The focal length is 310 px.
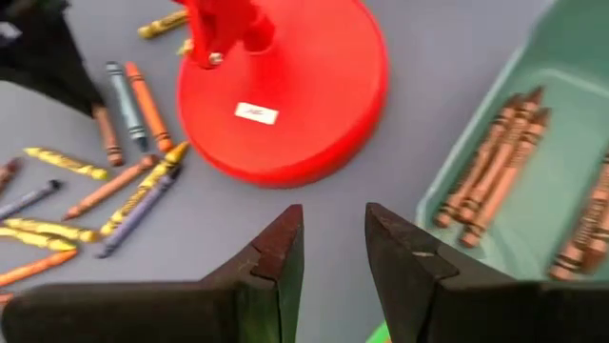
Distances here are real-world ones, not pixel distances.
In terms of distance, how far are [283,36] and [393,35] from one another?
7.7cm

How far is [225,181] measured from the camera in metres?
0.221

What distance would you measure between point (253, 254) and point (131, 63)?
257 mm

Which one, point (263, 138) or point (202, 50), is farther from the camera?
point (263, 138)

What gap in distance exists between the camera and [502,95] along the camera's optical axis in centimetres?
18.0

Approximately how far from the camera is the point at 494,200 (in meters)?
0.169

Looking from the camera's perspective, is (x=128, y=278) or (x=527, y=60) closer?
(x=527, y=60)

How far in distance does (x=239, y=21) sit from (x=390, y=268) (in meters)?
0.153

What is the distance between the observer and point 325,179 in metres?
0.204

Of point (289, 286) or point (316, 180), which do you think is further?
point (316, 180)

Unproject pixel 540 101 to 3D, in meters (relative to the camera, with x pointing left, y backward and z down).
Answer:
(-0.136, -0.178, -0.040)

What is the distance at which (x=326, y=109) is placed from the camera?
0.608 ft

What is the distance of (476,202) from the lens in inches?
6.70

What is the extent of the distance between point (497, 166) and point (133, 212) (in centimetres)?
24.2

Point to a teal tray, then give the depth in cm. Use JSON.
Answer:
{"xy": [561, 113], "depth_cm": 17.7}

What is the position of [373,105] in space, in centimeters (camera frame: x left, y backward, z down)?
(-4.0, -18.2, -3.8)

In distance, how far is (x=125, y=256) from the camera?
0.227 m

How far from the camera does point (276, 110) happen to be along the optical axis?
19.3 centimetres
